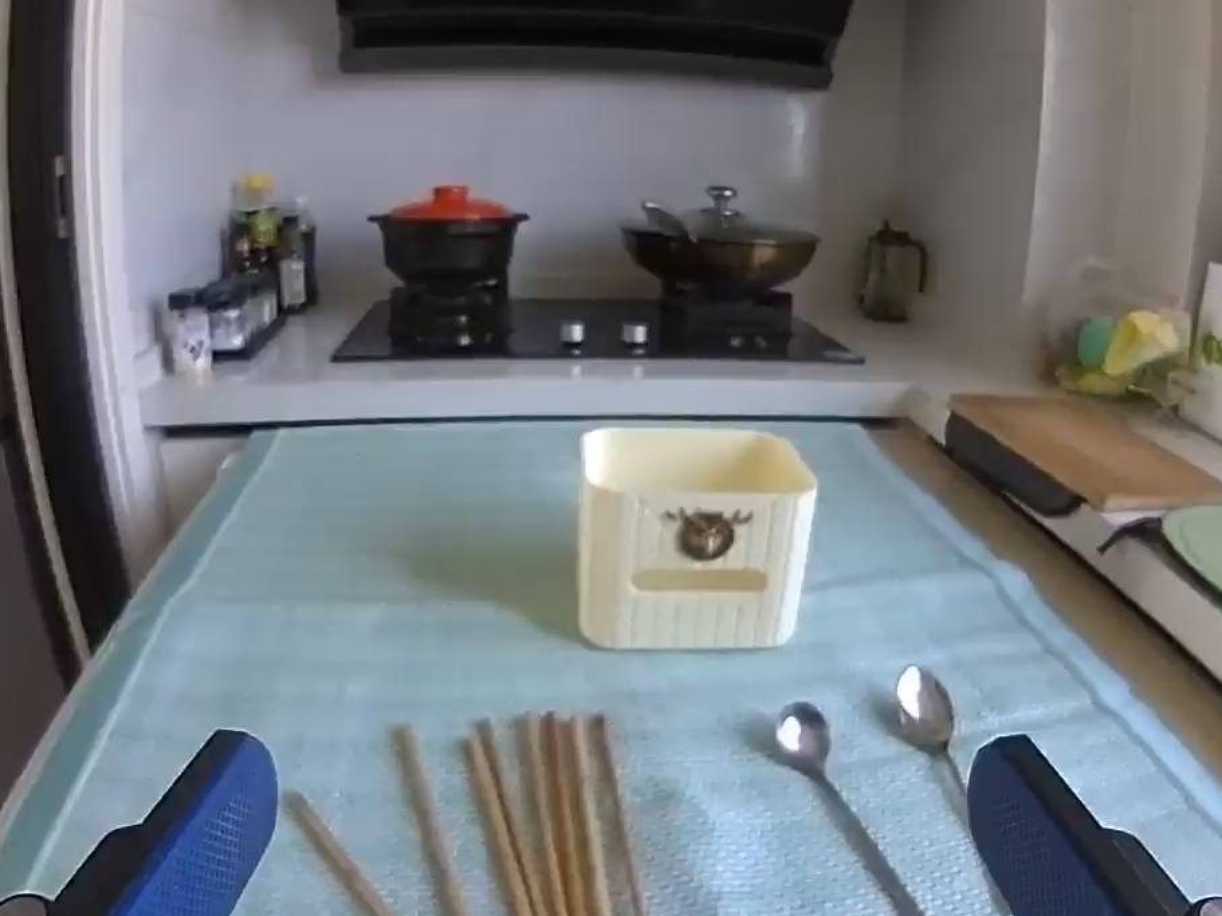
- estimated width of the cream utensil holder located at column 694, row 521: 0.16 m
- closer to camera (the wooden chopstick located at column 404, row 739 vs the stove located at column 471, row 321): the wooden chopstick
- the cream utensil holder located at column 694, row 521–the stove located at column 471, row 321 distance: 0.76 m
